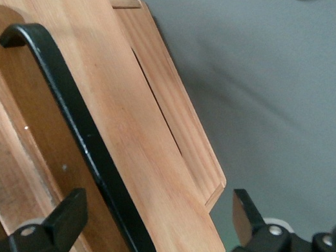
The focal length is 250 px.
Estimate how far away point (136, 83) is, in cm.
21.4
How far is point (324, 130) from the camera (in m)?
0.322
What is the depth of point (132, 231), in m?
0.137
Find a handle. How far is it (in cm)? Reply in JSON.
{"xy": [79, 134], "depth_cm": 13.0}
